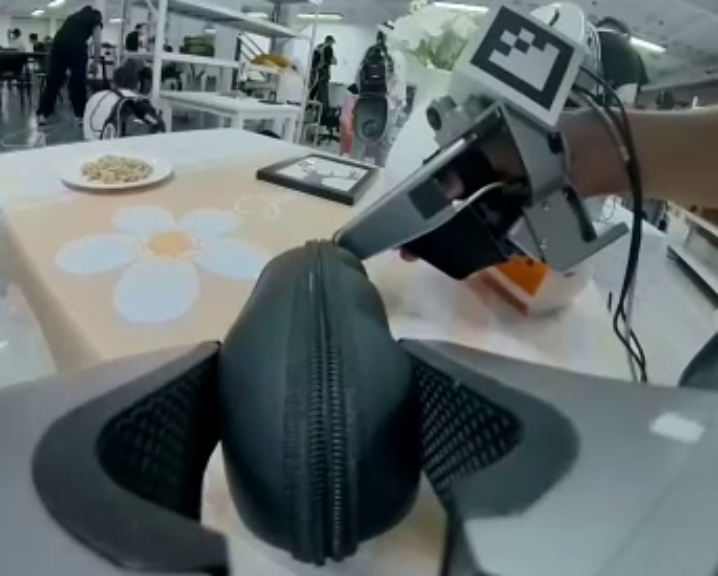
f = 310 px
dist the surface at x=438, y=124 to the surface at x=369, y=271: 14.3 centimeters
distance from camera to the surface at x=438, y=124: 21.1 centimeters
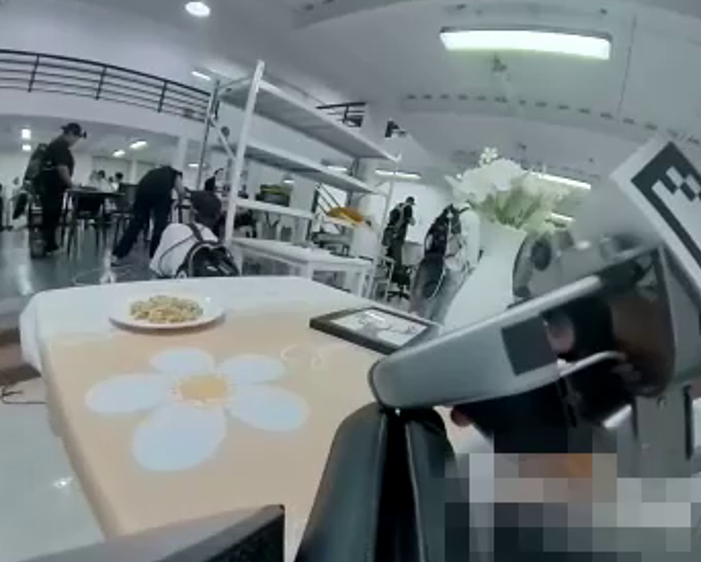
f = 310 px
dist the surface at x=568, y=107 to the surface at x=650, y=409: 405.1 centimeters
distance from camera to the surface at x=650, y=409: 9.2 centimeters
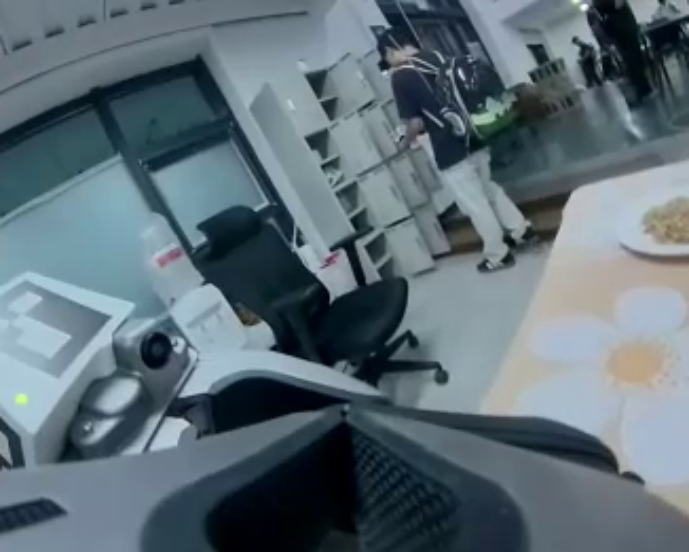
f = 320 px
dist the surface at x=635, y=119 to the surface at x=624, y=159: 100.5 centimeters
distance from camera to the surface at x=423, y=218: 248.4 centimeters
